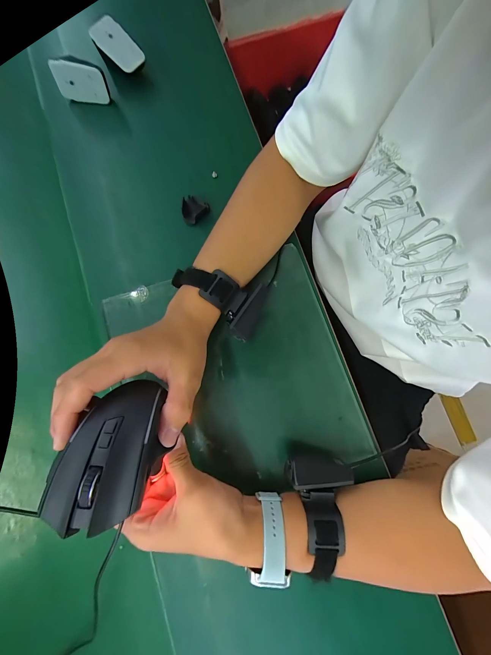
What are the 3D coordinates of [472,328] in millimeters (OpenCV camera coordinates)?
(200, 1, 222)

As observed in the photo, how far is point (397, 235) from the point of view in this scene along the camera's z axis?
0.897 ft

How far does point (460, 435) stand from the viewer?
101.7 cm

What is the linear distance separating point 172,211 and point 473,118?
414 millimetres

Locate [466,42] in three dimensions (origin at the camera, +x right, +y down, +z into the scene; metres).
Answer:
(0.133, -0.172, 0.152)

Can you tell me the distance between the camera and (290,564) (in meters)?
0.233

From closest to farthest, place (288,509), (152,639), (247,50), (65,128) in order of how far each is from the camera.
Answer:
1. (288,509)
2. (152,639)
3. (65,128)
4. (247,50)

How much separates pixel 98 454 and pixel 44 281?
1.224 feet

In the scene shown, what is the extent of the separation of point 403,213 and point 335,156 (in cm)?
8.9

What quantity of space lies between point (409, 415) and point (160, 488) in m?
0.441

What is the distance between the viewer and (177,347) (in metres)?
0.228

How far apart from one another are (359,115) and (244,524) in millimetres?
378

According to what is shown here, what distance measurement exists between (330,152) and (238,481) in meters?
0.377

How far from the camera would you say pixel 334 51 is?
0.697ft

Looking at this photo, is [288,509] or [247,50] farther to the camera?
[247,50]

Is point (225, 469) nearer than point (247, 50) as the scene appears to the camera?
Yes

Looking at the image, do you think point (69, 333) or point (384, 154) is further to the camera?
point (69, 333)

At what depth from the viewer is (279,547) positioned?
231 mm

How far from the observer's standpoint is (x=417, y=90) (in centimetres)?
18.1

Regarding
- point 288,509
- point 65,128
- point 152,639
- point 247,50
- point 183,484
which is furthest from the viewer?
point 247,50

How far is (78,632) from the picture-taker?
0.976 feet

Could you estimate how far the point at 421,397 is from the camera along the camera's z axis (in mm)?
467

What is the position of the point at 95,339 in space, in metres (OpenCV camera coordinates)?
(-0.201, 0.016, 0.338)
